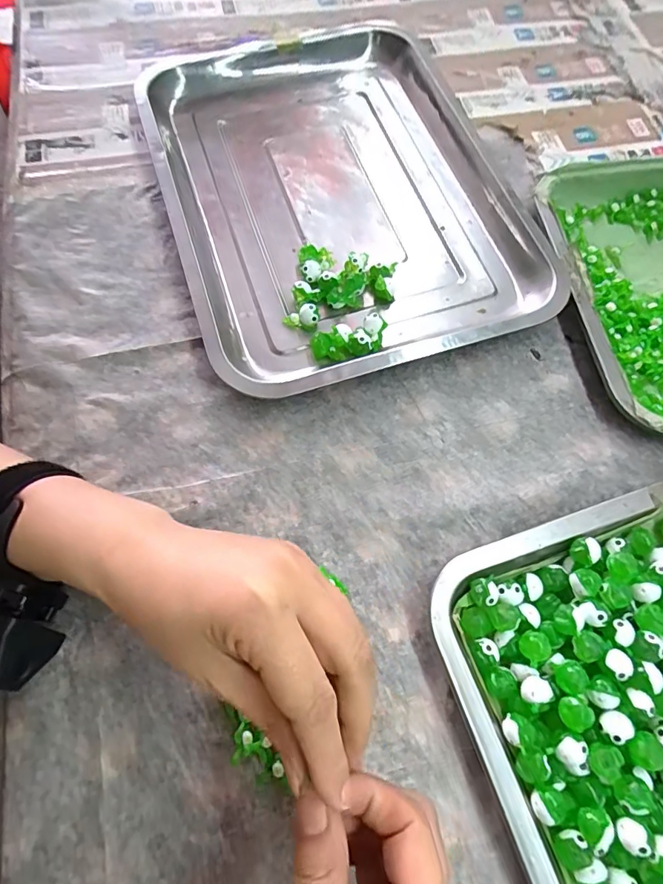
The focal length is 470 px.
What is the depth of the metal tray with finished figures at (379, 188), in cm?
39.1
